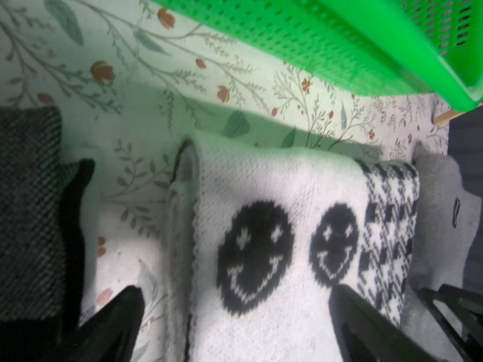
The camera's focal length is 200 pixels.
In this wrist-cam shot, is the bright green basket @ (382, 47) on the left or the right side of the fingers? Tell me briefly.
Confirmed: right.
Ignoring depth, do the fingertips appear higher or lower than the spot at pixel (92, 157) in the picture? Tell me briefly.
In the picture, the fingertips appear lower than the spot at pixel (92, 157).
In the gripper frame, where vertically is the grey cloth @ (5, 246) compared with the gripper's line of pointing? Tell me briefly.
0.033 m up in the tool frame.
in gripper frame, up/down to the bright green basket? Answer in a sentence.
Move 0.097 m up.
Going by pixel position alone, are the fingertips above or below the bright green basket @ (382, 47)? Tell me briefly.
The fingertips appear below the bright green basket @ (382, 47) in the photo.
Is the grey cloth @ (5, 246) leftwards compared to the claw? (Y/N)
Y.
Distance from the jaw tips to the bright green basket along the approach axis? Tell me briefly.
Looks like 0.050 m.
